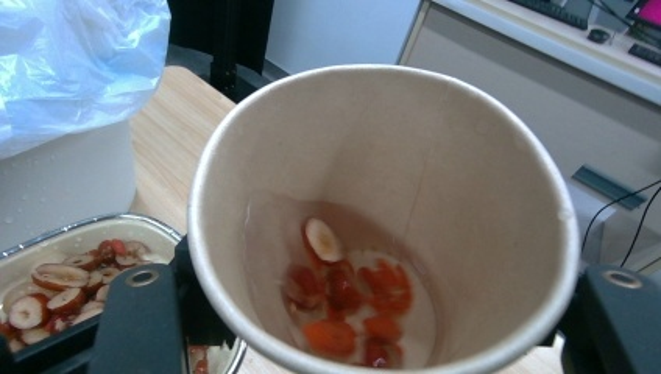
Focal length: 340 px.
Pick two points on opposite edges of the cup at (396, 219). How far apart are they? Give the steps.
Physical span ≈ 8.0 cm
Edges: (189, 219), (574, 219)
Apparent span = 574 - 189 = 385 px
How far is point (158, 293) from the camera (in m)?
0.06
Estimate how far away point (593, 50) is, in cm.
104.4
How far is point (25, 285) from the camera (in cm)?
19.0
